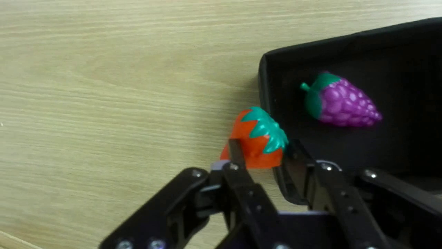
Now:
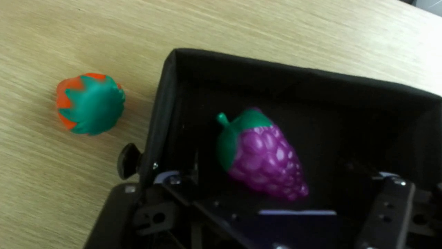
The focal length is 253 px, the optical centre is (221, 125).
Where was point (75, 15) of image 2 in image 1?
[193, 51]
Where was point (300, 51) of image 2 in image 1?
[362, 14]
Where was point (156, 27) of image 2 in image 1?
[248, 38]
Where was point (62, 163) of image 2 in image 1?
[219, 148]
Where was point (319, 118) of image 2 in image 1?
[393, 61]
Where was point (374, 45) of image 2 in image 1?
out of view
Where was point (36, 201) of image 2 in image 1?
hidden
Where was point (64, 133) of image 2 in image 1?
[214, 129]
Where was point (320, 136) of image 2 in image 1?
[398, 74]
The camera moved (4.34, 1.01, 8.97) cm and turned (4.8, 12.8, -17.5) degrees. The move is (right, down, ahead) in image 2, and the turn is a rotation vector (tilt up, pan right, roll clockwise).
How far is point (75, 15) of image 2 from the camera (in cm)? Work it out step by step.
Match in image 1: (193, 51)
Lens distortion: small
With the camera's turn undone = (193, 51) rotated by (-4.8, -12.8, 17.5) degrees = (157, 57)
Shift in x = 157 - 75 = 82 px
Pixels from centre = 157 - 221 = -64 px
Depth = (focal length * move right - pixels from centre * move ahead) / shift = (253 * 4.34 - (-64) * 8.97) / 82 = (1098.02 - (-574.08)) / 82 = 1672.1 / 82 = 20.4 cm
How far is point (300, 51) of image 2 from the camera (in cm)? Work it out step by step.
Match in image 1: (362, 14)
Lens distortion: small
With the camera's turn undone = (362, 14) rotated by (-4.8, -12.8, 17.5) degrees = (313, 81)
Shift in y = 81 - 51 = 30 px
Pixels from centre = 81 - 125 = -44 px
Depth = (focal length * move down - pixels from centre * move ahead) / shift = (253 * 1.01 - (-44) * 8.97) / 30 = (255.53 - (-394.68)) / 30 = 650.21 / 30 = 21.7 cm
